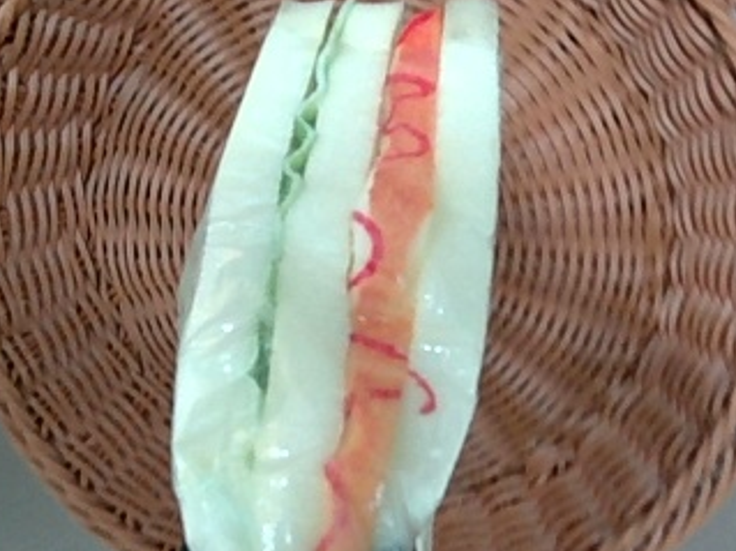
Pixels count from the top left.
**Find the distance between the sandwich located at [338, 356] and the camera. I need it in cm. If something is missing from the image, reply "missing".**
14.6 cm

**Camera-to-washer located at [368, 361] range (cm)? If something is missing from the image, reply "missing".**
missing

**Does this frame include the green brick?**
No

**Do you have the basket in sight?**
Yes

